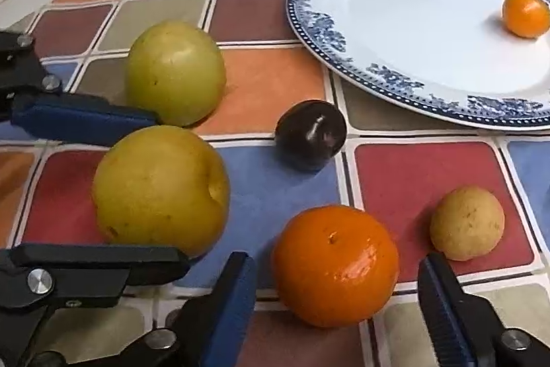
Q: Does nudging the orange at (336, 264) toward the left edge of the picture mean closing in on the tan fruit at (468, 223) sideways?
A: No.
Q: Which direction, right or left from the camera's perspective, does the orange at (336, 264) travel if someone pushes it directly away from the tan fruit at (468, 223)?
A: Left.
